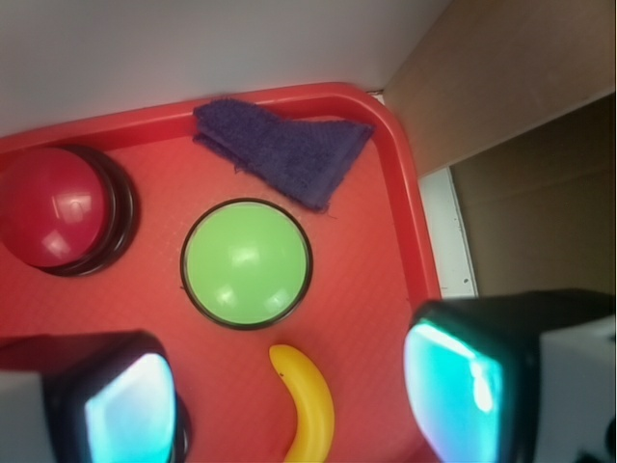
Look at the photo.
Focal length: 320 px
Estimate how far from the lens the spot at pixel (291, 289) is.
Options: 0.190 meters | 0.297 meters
0.190 meters
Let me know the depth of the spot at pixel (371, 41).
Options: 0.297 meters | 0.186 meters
0.186 meters
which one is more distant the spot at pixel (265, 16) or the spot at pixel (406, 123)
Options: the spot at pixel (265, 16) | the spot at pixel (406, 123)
the spot at pixel (406, 123)
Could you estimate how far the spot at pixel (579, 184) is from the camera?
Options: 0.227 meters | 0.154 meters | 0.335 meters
0.154 meters
